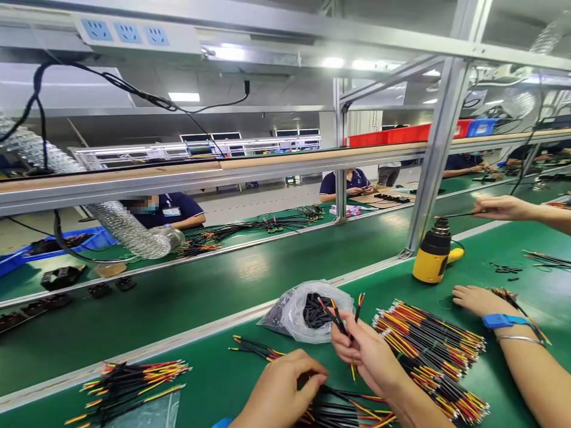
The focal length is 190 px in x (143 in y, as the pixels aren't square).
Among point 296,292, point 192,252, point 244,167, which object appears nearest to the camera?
point 244,167

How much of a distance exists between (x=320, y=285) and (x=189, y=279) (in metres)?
0.604

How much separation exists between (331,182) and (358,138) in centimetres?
66.6

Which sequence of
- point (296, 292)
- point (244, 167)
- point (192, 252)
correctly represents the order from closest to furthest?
point (244, 167) → point (296, 292) → point (192, 252)

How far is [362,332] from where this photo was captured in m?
0.280

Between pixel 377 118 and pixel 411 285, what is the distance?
4820mm

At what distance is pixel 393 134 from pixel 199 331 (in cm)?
95.9

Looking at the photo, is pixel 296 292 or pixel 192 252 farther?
pixel 192 252

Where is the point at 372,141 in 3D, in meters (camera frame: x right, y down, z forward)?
(0.337, -0.371, 0.712)

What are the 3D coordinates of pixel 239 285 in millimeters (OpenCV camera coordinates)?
(-187, 388, 780)

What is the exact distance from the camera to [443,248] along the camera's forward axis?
47.4cm

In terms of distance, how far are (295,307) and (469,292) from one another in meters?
0.434

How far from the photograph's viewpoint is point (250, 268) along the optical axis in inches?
32.68

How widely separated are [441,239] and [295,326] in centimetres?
45.4

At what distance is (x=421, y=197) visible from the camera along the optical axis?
568mm

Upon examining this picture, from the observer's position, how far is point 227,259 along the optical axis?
0.891 m

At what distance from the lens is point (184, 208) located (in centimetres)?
127.6

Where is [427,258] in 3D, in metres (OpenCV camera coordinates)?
(0.394, 0.165, 0.497)

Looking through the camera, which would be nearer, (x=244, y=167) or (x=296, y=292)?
(x=244, y=167)

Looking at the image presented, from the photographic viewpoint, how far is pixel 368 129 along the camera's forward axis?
4.434 meters

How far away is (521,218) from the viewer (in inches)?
15.56

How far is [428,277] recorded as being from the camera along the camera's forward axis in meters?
0.523
